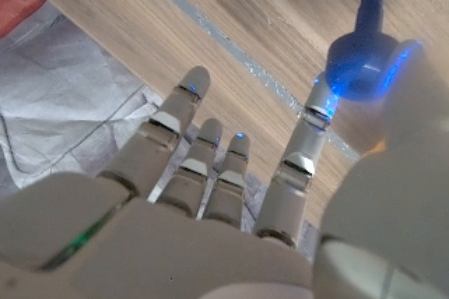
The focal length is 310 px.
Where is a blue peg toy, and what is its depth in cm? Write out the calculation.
Pixel: (365, 50)
Endpoints: (340, 37), (390, 55)
Size in the image = √((390 − 340)² + (55 − 37)²) = 53 px
Physical size ≈ 2.2 cm
Depth = focal length × physical size / size in the image = 310 × 2.2 / 53 = 12.9 cm
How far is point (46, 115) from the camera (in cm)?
45.1
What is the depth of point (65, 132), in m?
0.455
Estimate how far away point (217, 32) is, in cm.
28.2
